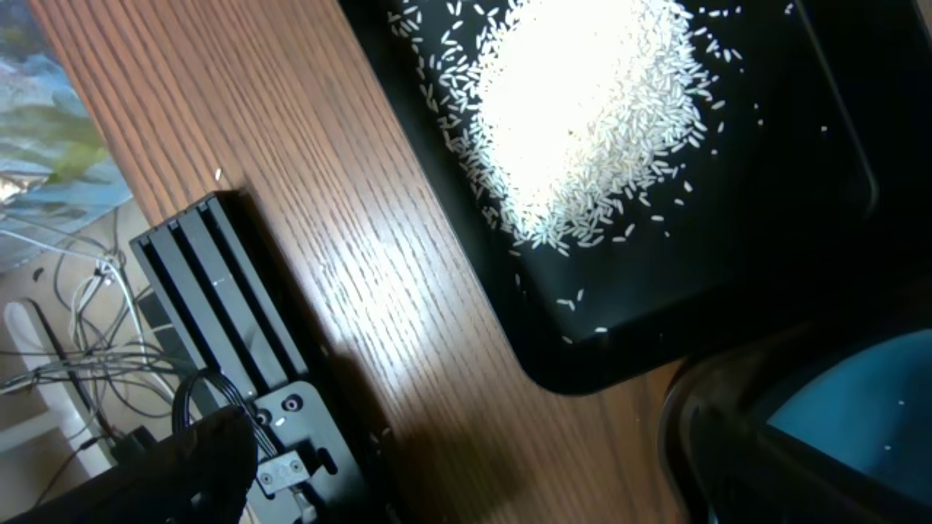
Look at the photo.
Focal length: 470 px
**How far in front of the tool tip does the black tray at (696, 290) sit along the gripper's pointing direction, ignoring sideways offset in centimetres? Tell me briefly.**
Around 12.7 centimetres forward.

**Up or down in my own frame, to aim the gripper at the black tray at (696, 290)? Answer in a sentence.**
Go down.

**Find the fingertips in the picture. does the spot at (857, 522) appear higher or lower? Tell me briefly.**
The spot at (857, 522) is lower in the picture.

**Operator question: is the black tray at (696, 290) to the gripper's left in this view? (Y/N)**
N

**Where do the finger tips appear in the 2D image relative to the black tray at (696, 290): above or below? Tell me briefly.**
In the 2D image, the finger tips are below the black tray at (696, 290).

